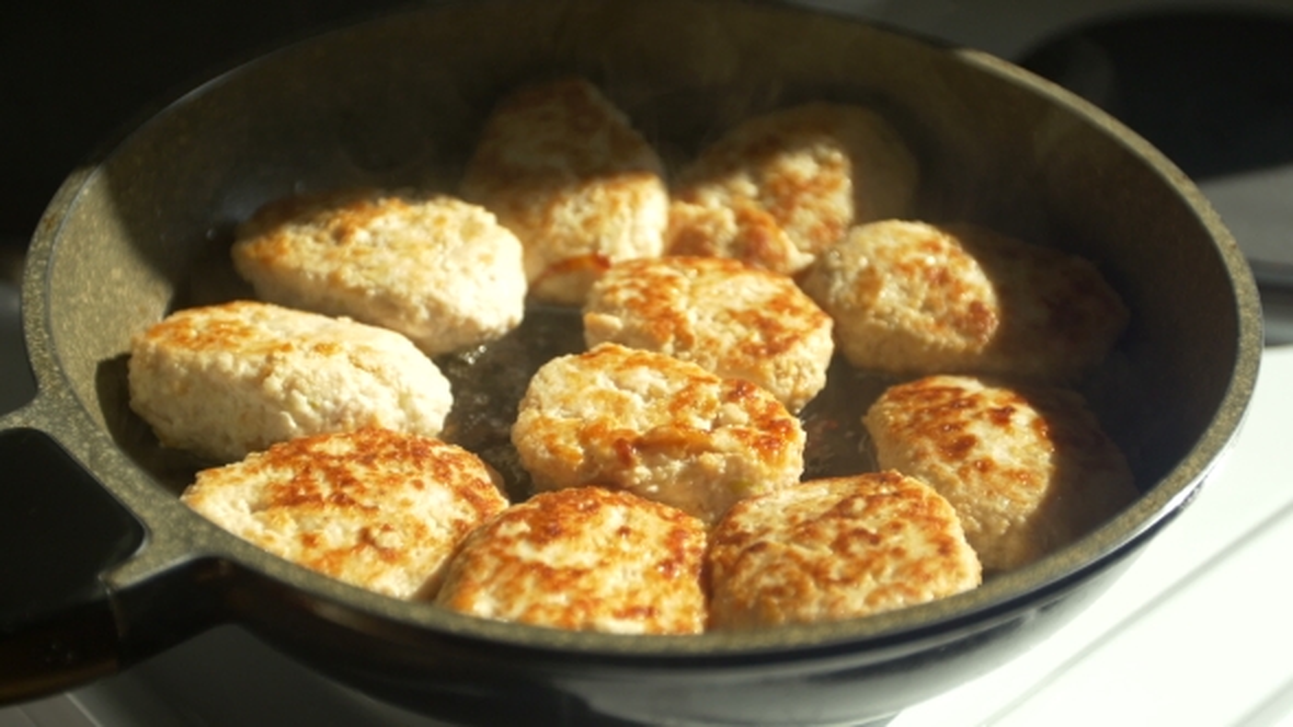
Prompt: Along the viewing direction, how far away is the breaded patty at x=277, y=379?
Response: The depth is 43.1 cm.

Prompt: Looking at this picture, how long is the breaded patty at x=277, y=379?
Response: It comes to about 7.0 cm.

